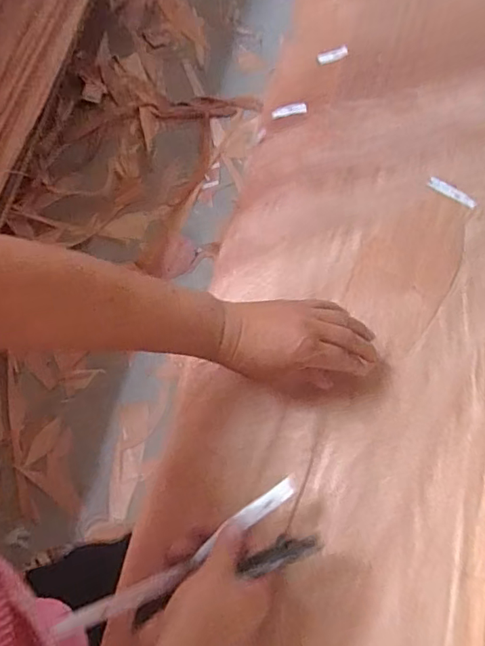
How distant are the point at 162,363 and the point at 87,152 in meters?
0.734

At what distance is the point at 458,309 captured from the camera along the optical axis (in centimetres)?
50.0

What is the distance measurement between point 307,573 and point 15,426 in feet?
3.373

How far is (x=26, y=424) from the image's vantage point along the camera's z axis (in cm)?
125.4

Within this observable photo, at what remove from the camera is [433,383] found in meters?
0.477

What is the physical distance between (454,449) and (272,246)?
26.0cm

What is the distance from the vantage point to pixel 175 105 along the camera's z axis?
1.676 meters

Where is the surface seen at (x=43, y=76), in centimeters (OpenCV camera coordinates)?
(-48.0, -59.6, 124.3)

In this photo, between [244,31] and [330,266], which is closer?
[330,266]

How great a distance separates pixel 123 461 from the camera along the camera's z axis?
1246 millimetres

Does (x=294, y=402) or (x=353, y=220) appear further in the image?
(x=353, y=220)

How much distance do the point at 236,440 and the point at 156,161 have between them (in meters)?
1.331

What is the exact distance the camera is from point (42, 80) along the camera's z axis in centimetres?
124.0

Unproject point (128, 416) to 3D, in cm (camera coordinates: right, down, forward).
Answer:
(-28.7, 23.6, 129.3)

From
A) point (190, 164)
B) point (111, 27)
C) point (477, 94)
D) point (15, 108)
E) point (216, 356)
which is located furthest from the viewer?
point (111, 27)

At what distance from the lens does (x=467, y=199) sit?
0.556 metres

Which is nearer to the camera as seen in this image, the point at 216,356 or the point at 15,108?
the point at 216,356

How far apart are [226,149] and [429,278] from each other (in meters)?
1.226

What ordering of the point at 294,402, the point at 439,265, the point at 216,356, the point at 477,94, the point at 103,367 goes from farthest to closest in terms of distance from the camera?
the point at 103,367, the point at 477,94, the point at 439,265, the point at 294,402, the point at 216,356

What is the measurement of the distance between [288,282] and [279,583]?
274mm

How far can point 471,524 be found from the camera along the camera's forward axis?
0.429m

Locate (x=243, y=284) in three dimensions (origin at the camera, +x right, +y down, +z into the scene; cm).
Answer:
(0.1, -4.0, 52.9)

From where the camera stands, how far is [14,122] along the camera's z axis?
3.808ft
